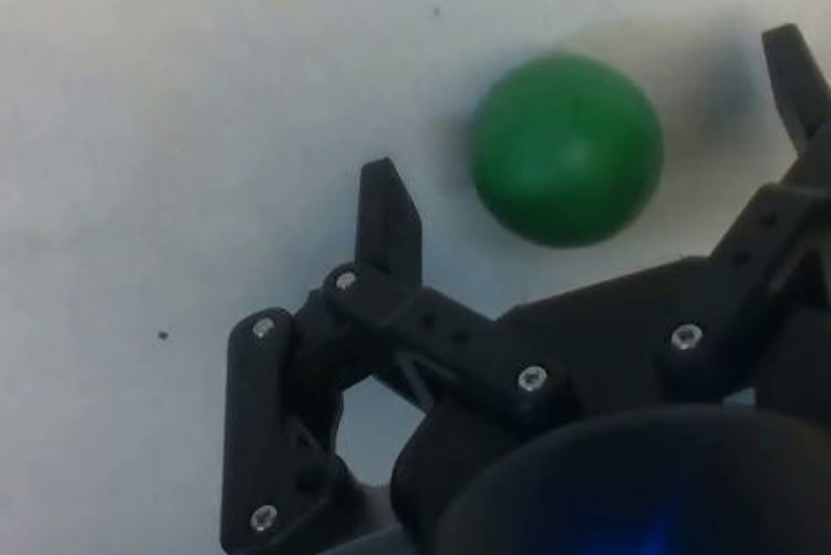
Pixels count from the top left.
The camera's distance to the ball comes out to 9 inches.
